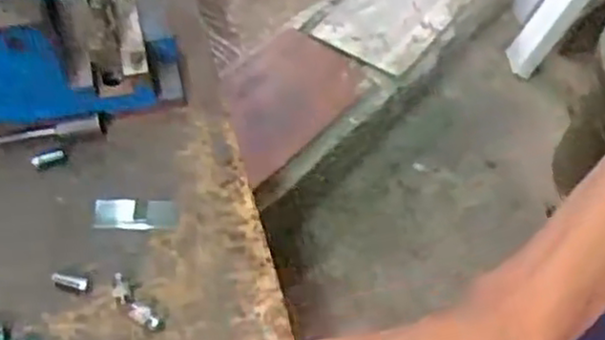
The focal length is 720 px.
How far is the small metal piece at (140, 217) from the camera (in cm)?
56.1
